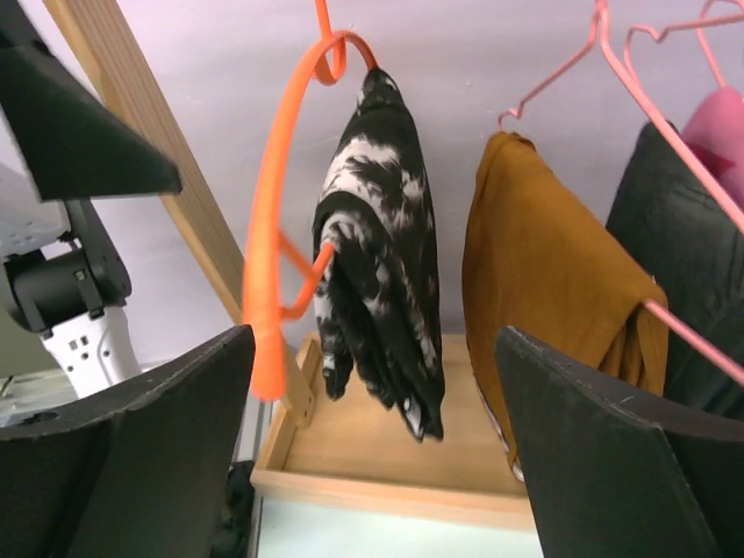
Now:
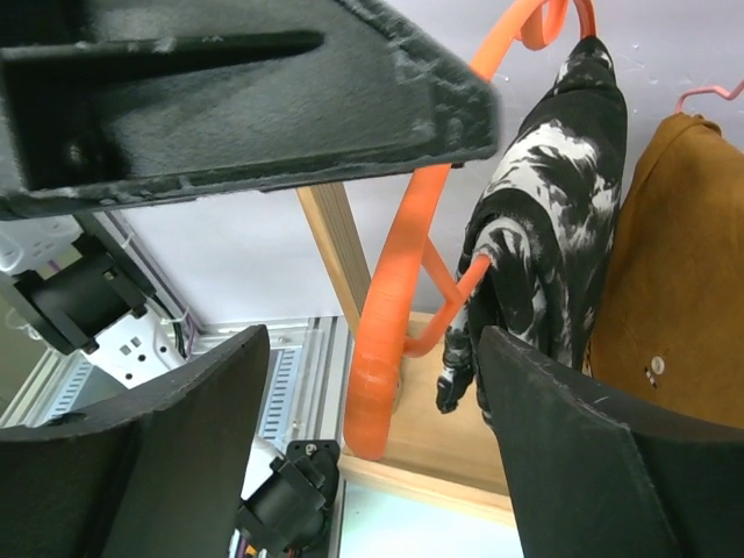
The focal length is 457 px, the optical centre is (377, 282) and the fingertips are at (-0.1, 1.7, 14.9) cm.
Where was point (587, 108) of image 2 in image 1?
[384, 122]
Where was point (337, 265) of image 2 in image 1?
[219, 280]
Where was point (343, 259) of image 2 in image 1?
[224, 273]
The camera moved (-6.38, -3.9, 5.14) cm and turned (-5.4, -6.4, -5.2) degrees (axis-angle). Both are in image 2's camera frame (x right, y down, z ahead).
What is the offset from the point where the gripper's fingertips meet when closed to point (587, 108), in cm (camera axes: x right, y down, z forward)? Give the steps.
In image 1: (384, 122)
Lens distortion: small
Without the rotation = (384, 122) rotated by (5.4, 6.4, 5.2) degrees = (454, 74)
Disparity in x = 454 − 587 = -133 px
Pixels from centre = 454 − 377 = 77 px
Depth = (focal length × move right − pixels from centre × move ahead) / disparity = (457 × (-6.38) − 77 × 5.14) / (-133) = (-2915.66 − 395.78) / (-133) = -3311.44 / (-133) = 24.9 cm
Right of the camera ≈ 11.7 cm
Down from the camera ≈ -9.6 cm
Offset = (right, down, depth) − fingertips = (11.7, -9.6, 24.9) − (-0.1, 1.7, 14.9) = (11.8, -11.3, 10.0) cm
Would closing now pinch that exact spot? no
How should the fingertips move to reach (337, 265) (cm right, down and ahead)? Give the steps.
In image 1: (219, 280)
Lens distortion: small
Without the rotation = (219, 280) rotated by (5.4, 6.4, 5.2) degrees = (276, 226)
Disparity in x = 276 − 337 = -61 px
Pixels from centre = 276 − 377 = -101 px
Depth = (focal length × move right − pixels from centre × move ahead) / disparity = (457 × (-6.38) − (-101) × 5.14) / (-61) = (-2915.66 − (-519.14)) / (-61) = -2396.52 / (-61) = 39.3 cm
Right of the camera = (x − centre x) × depth / focal length = (337 − 377) × 39.3 / 457 = -3.4 cm
Down from the camera = (y − centre y) × depth / focal length = (265 − 282) × 39.3 / 457 = -1.5 cm
Offset = (right, down, depth) − fingertips = (-3.4, -1.5, 39.3) − (-0.1, 1.7, 14.9) = (-3.3, -3.2, 24.4) cm
Would closing now pinch that exact spot? no
